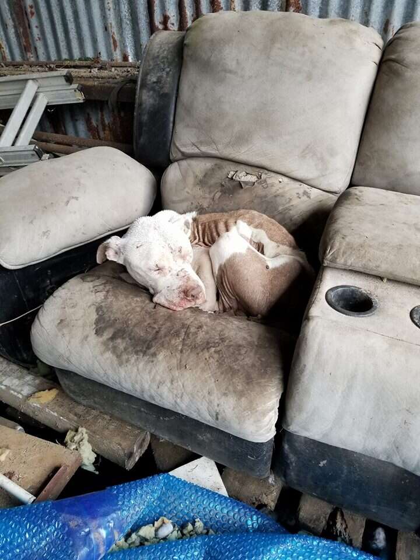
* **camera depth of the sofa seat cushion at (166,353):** 112 cm
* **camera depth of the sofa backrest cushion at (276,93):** 150 cm
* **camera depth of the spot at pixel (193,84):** 160 cm
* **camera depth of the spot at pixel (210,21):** 158 cm
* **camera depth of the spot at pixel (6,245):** 128 cm
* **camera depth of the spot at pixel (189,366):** 109 cm
